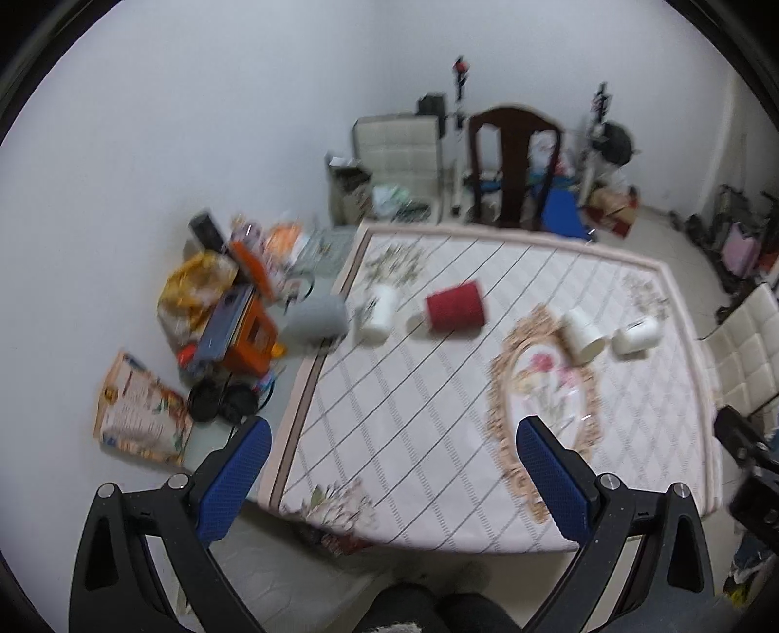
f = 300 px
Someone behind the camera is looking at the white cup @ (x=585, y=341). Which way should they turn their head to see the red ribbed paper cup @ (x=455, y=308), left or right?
Left.
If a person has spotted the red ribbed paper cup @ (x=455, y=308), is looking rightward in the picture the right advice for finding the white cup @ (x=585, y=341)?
Yes.
